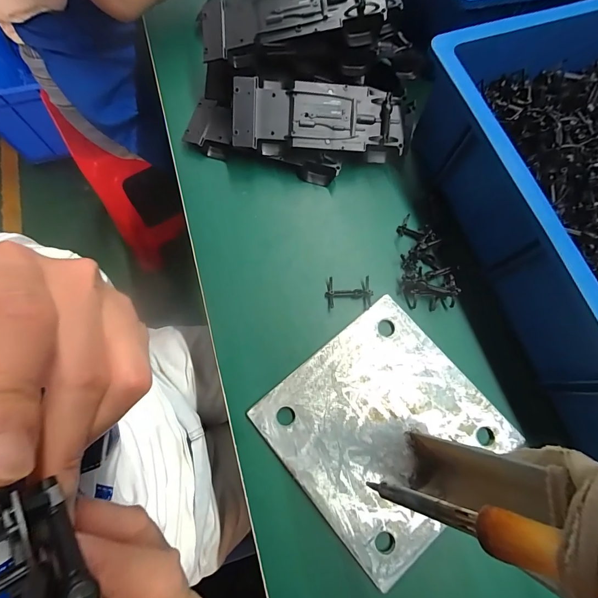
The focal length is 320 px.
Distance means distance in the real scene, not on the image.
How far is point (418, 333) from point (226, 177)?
294 mm

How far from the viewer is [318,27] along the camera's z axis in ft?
1.11

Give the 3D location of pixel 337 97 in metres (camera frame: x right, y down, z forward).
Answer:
(0.042, -0.225, 0.366)

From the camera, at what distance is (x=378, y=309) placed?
0.35 meters

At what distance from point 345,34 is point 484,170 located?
20.3cm

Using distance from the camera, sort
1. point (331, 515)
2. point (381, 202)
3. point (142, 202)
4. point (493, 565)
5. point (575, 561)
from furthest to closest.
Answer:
point (142, 202) > point (493, 565) > point (381, 202) > point (331, 515) > point (575, 561)

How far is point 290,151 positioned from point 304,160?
0.02 meters

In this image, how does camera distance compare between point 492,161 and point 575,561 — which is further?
point 492,161

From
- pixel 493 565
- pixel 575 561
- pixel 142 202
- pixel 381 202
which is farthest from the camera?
pixel 142 202

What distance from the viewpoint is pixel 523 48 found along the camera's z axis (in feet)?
1.18

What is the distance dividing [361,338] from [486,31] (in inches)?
13.09

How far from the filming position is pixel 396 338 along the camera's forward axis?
0.35 metres

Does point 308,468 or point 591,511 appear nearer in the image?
point 591,511

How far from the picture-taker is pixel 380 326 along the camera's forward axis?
0.35 meters

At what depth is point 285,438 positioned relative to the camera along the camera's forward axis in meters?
0.31

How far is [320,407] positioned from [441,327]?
16.6cm

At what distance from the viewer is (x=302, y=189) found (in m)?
0.40

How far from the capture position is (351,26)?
34.1cm

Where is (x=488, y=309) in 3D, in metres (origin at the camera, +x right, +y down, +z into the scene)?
(0.202, 0.011, 0.352)

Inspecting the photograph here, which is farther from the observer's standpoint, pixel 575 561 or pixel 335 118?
pixel 335 118

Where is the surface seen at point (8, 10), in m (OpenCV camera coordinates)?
(-0.410, -0.407, 0.446)

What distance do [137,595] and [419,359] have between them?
295 mm

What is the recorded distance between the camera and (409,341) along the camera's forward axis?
34.5 centimetres
